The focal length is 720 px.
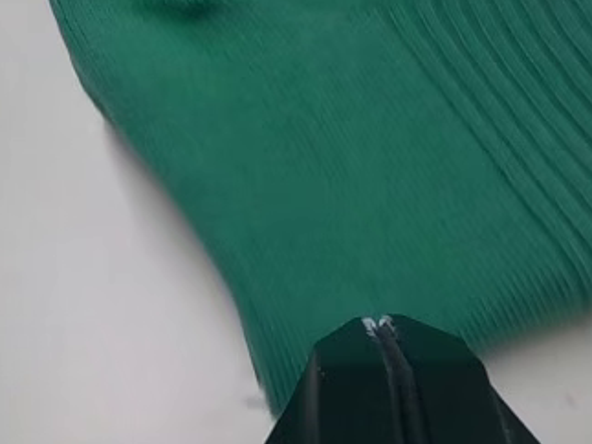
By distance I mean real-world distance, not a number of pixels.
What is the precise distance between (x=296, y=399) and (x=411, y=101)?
6.0 cm

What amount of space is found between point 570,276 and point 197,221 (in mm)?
56

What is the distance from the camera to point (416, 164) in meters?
0.113

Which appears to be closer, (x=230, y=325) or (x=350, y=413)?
(x=350, y=413)

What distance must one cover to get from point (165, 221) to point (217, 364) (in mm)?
26

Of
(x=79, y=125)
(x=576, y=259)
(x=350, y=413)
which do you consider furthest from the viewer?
(x=79, y=125)

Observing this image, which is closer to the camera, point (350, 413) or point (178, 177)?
point (350, 413)

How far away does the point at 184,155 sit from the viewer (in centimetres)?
11.6

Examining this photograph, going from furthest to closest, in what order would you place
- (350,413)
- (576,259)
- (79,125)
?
(79,125), (576,259), (350,413)

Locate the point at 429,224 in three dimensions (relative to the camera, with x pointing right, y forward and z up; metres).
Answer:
(0.020, 0.108, -0.001)

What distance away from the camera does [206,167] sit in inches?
4.52

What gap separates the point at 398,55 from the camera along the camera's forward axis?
0.402 ft

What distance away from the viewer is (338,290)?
10.5 cm

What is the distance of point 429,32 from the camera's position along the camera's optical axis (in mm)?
123

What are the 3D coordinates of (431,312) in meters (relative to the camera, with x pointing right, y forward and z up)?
(0.019, 0.101, -0.013)

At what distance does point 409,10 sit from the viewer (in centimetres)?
12.6

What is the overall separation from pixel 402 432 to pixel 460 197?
0.052m

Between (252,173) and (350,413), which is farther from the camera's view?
(252,173)

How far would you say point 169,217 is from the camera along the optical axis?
0.392 feet

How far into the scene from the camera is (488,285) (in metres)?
0.102

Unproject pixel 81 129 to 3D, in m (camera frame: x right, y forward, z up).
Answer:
(-0.038, 0.129, 0.016)

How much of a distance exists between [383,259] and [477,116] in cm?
2.8

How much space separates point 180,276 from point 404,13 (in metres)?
0.059
